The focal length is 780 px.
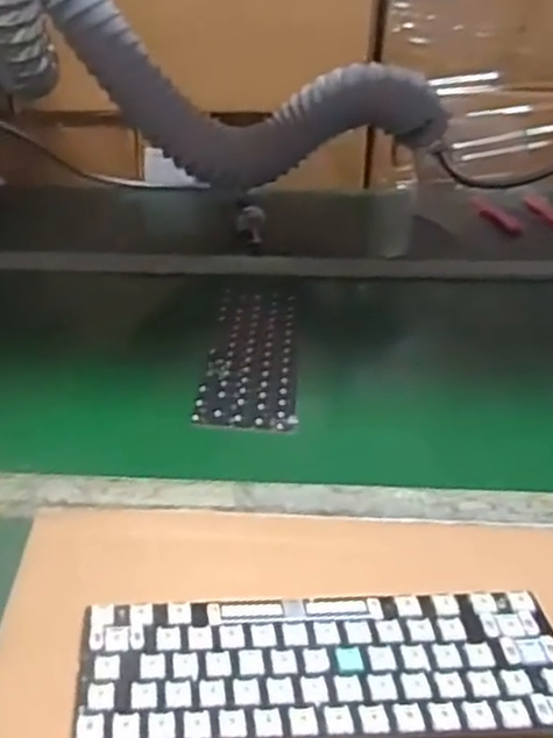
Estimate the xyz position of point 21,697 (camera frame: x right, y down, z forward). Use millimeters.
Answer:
(-147, 187, 437)

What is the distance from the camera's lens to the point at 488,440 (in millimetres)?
1205

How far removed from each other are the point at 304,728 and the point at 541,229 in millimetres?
842

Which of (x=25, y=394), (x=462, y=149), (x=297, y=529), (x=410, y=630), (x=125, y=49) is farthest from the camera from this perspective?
(x=462, y=149)

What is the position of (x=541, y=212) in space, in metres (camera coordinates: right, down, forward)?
(0.376, -0.229, 1.174)

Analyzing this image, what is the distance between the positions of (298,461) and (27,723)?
34.12 inches

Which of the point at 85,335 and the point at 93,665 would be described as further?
the point at 85,335

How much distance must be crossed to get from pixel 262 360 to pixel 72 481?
259 millimetres

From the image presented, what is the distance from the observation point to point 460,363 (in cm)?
117.9

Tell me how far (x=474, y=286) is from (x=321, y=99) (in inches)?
13.08

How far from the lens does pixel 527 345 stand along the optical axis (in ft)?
3.67

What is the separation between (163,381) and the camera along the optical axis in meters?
0.82

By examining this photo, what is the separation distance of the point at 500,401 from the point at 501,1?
0.58 m

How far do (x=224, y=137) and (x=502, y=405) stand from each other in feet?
1.82

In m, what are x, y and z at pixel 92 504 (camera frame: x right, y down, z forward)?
(-0.142, 0.103, 0.586)

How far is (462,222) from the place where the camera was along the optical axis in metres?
1.15

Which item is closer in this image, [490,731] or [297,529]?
[490,731]

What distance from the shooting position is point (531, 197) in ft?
4.02

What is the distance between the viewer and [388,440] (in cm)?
127.3

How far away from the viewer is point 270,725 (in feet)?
1.40

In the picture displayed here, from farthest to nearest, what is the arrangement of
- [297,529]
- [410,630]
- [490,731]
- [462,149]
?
[462,149] → [297,529] → [410,630] → [490,731]

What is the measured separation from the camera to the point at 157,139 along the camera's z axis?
1006 millimetres

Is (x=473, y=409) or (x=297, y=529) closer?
(x=297, y=529)
